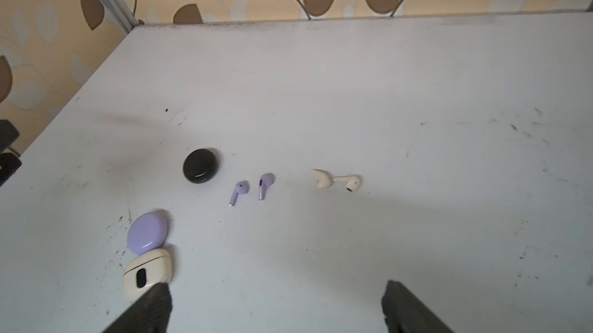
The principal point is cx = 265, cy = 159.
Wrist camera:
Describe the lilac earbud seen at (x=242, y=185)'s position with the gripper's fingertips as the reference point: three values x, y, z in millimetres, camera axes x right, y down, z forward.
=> -44, -15, 226
